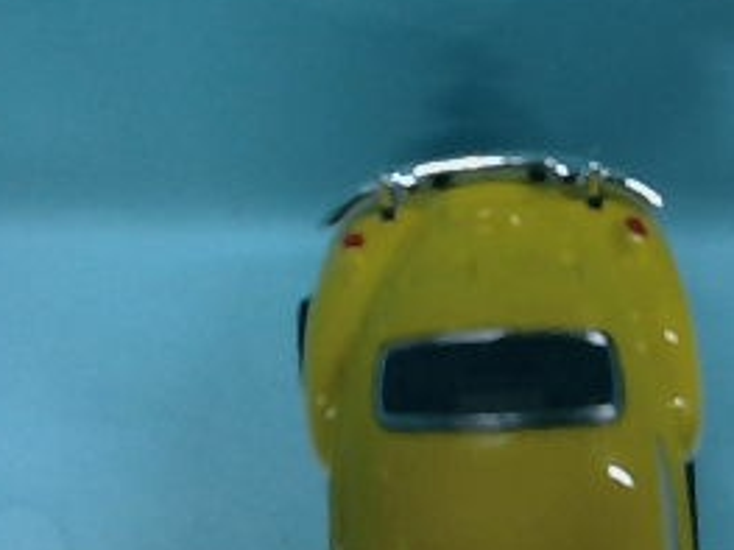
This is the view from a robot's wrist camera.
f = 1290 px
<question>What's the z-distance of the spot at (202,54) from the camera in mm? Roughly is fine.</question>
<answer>182 mm.</answer>
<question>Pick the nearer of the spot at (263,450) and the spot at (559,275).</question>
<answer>The spot at (559,275).</answer>
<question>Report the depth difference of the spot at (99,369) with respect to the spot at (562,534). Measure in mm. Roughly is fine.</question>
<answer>55 mm.</answer>
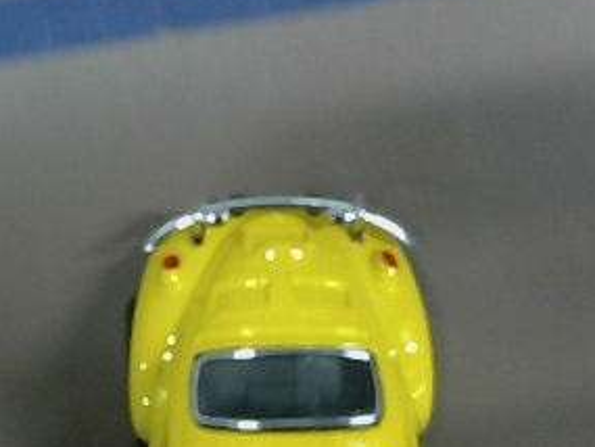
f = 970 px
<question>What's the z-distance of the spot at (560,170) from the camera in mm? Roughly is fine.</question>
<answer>175 mm.</answer>
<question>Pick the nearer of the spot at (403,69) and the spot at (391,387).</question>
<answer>The spot at (391,387).</answer>
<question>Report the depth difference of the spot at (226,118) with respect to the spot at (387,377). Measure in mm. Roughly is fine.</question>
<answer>27 mm.</answer>
